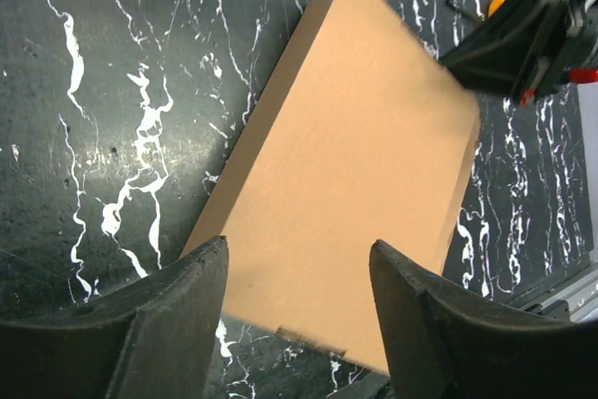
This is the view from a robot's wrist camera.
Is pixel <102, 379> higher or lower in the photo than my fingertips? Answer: lower
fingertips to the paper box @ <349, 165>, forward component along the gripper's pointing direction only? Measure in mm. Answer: ~108 millimeters
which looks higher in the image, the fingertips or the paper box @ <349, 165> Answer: the paper box @ <349, 165>
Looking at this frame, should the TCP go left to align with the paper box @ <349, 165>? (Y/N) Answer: N
